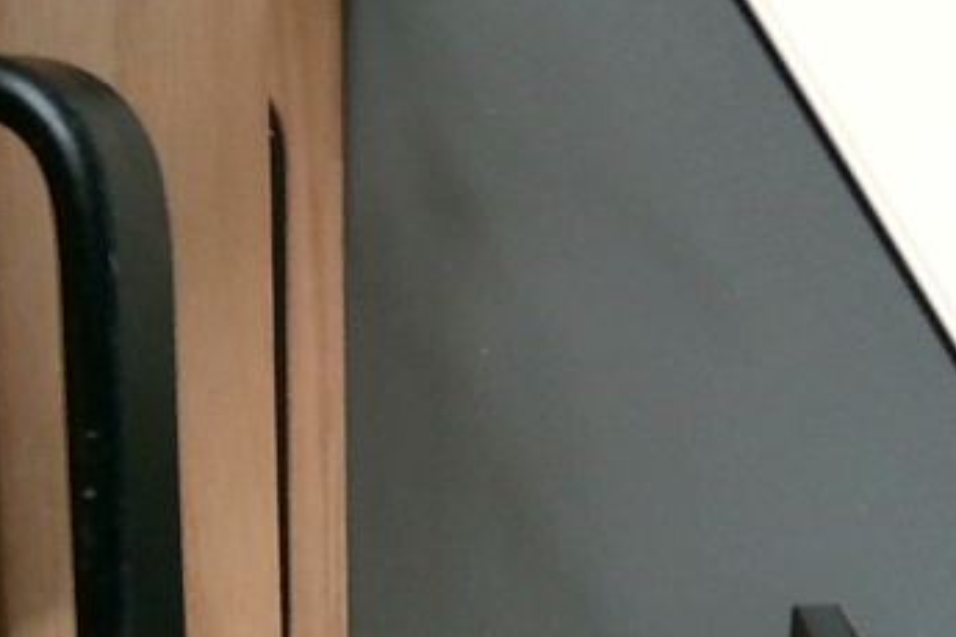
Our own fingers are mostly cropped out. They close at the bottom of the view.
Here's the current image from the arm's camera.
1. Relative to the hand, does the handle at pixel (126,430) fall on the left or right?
left
